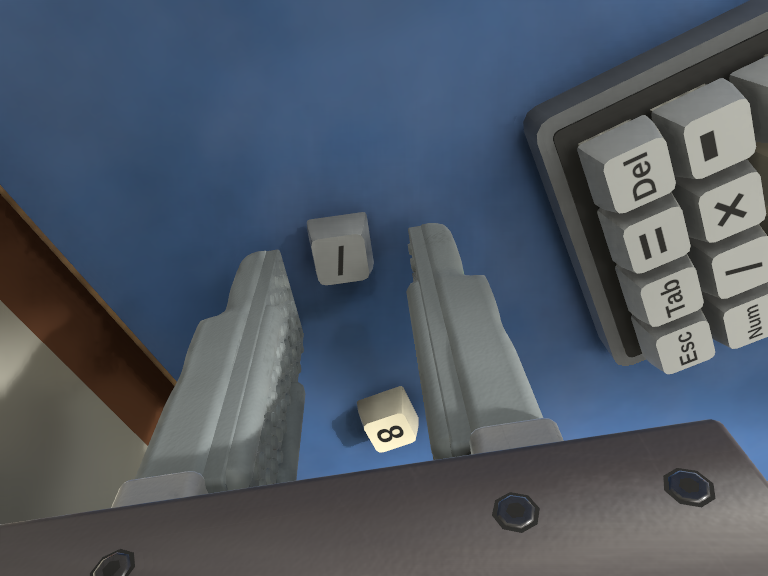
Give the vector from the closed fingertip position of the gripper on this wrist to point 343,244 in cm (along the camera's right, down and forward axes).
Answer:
(-0.3, -1.1, 0.8)

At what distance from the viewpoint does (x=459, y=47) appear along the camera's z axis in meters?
0.147

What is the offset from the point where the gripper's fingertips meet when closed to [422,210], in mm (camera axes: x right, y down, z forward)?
(20, -22, 16)

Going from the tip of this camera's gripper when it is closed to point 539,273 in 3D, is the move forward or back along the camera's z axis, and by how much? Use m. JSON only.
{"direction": "forward", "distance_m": 0.030}

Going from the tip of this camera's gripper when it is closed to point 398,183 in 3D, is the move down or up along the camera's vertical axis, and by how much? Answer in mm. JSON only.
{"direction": "up", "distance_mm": 29}

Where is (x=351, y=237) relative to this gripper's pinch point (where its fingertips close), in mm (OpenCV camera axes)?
(-1, -13, 7)

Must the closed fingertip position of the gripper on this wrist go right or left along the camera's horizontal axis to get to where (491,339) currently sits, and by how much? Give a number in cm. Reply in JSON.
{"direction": "right", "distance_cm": 2.7}

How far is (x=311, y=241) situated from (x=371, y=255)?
2.0 centimetres

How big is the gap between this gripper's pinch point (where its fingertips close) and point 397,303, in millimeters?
35

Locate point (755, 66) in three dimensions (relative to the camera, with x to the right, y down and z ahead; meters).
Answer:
(0.087, -0.052, 0.133)

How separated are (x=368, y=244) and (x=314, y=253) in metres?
0.016

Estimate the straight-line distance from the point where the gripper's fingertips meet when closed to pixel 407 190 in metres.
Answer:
0.034

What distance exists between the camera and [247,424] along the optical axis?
93mm

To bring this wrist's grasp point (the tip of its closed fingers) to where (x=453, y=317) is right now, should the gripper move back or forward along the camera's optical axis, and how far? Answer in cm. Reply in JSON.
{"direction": "back", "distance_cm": 4.7}

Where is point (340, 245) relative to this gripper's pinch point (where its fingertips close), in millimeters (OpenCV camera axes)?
(-4, -11, 8)

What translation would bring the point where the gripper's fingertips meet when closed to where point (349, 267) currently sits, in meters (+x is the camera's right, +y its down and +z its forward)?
(-0.002, -0.005, 0.011)

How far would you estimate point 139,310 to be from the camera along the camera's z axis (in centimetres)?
18.1

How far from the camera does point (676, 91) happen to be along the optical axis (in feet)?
0.468

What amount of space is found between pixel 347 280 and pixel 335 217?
1.9cm

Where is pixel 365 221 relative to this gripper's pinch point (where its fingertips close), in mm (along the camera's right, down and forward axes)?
(3, -18, 12)
